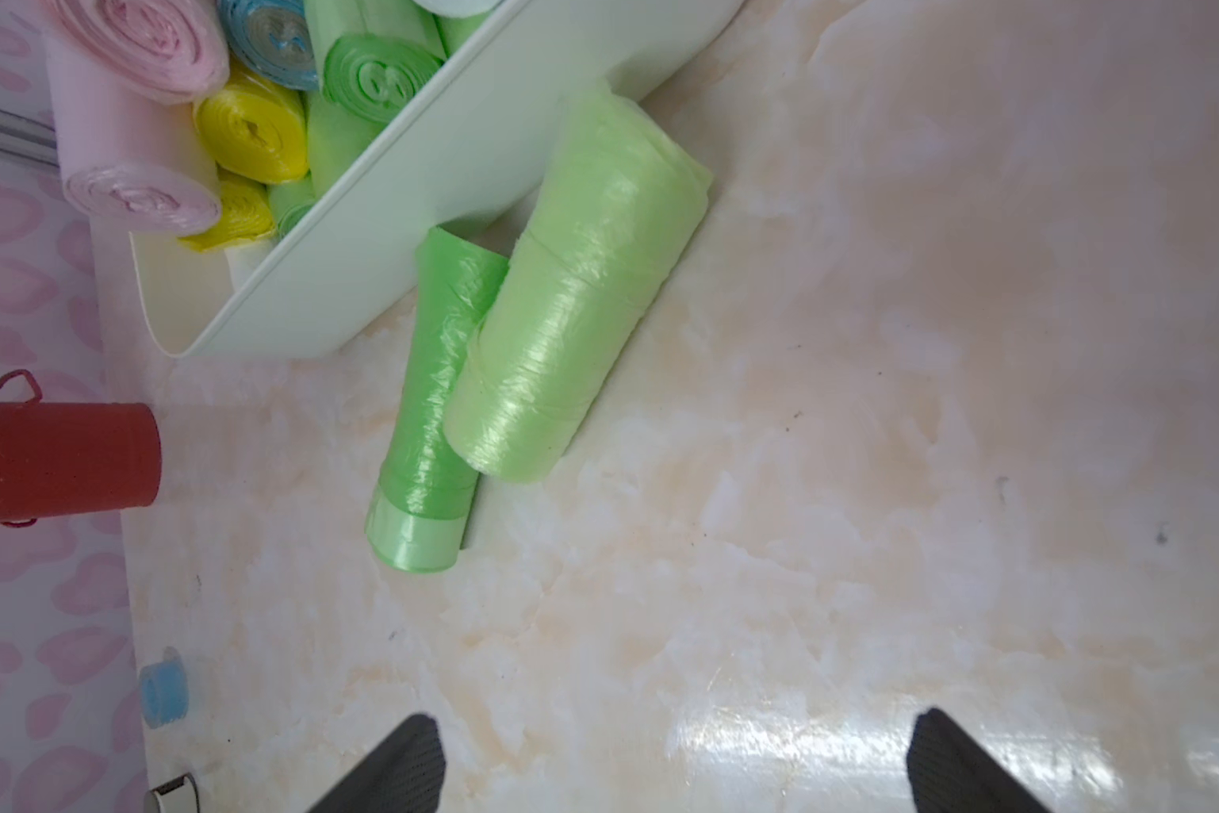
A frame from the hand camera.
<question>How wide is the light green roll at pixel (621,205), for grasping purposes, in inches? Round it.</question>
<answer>about 2 inches</answer>
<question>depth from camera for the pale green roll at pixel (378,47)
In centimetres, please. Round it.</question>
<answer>about 18 centimetres</answer>
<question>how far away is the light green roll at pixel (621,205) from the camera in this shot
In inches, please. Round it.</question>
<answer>about 7 inches</answer>
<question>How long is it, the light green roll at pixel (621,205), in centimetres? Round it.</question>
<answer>about 13 centimetres</answer>
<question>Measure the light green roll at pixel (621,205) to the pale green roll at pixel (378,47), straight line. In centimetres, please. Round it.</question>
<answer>about 10 centimetres</answer>
